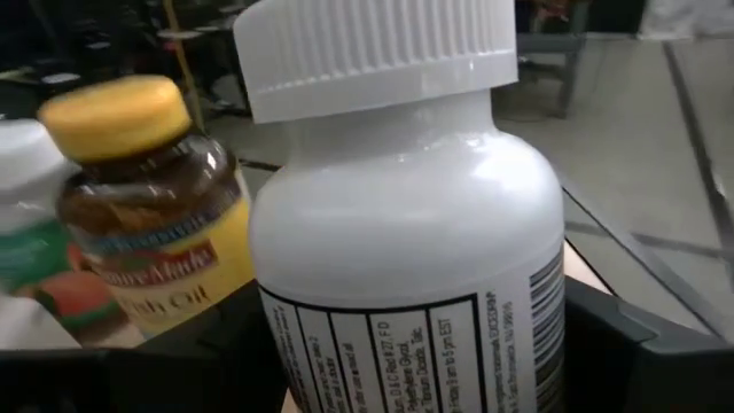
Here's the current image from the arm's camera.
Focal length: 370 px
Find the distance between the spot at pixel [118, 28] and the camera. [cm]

202.9

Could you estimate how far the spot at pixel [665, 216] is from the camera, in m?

1.754

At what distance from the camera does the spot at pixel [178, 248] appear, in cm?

14.9

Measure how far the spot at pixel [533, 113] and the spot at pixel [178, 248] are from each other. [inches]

125.3

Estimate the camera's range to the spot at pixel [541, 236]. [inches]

2.3

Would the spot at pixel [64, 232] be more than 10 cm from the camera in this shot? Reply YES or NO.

YES

